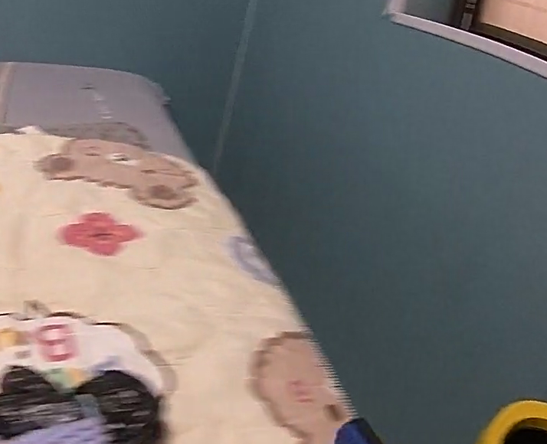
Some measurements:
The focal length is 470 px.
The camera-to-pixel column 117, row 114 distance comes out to 1.024 metres.
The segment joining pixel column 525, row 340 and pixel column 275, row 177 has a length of 0.922 metres.
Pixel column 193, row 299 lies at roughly 0.439 metres from the camera.
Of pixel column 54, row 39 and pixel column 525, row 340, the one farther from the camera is pixel column 54, row 39.
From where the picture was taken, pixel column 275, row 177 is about 1.399 metres away.
